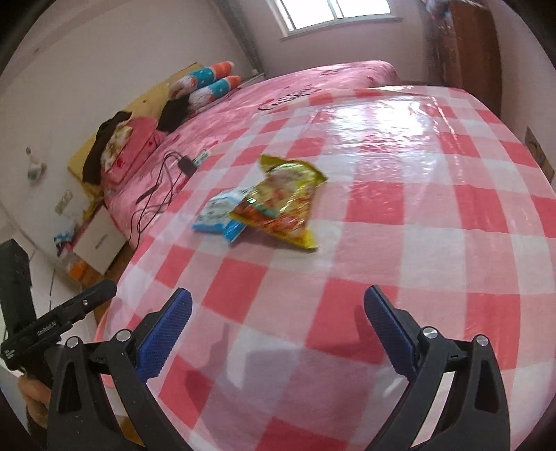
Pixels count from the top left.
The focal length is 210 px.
(1) Could you estimate how far the spot at (x=204, y=295) is from the camera (cm)?
Solution: The camera is separated from the spot at (x=204, y=295) by 19.9 cm.
(2) What's the z-distance of the table seen at (x=382, y=242) from the camera (cm)?
Solution: The distance between the lens and the table seen at (x=382, y=242) is 16.2 cm.
(3) Give me the range from the camera to the yellow packet seen at (x=285, y=201). (in cm)
Solution: The photo places the yellow packet seen at (x=285, y=201) at a depth of 20.0 cm.
